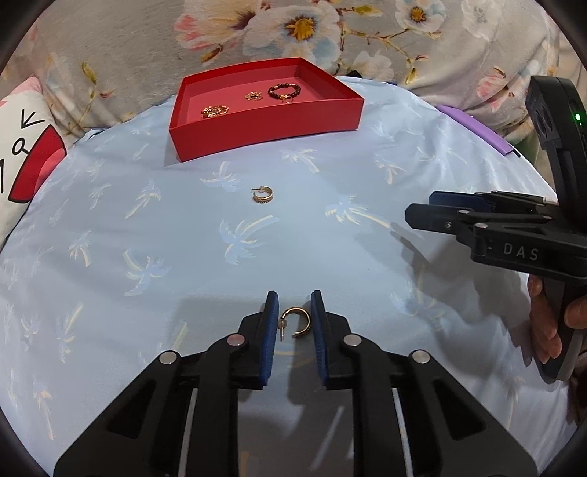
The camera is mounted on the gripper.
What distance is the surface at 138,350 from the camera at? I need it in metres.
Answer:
0.103 metres
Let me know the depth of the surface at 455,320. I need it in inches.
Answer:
4.6 inches
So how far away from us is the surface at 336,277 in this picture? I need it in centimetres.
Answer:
14.3 centimetres
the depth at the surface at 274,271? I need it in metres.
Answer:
0.146 metres
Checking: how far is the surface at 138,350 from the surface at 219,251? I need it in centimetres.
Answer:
9.1 centimetres
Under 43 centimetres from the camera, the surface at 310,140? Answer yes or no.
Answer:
yes
